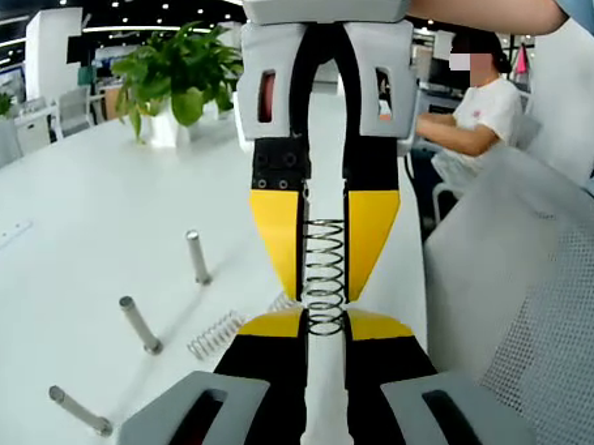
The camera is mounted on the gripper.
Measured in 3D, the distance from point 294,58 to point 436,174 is 42.4 inches.
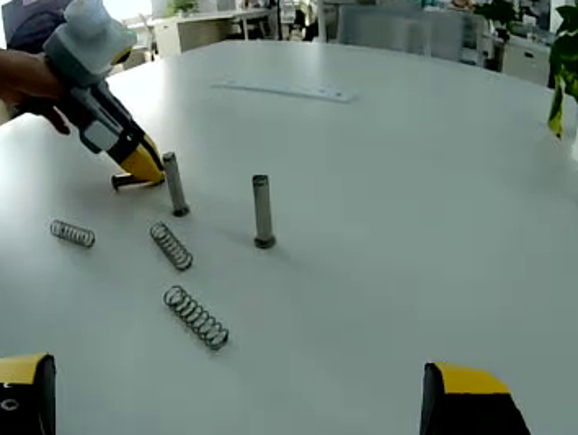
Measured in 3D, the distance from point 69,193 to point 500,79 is 39.0 inches.
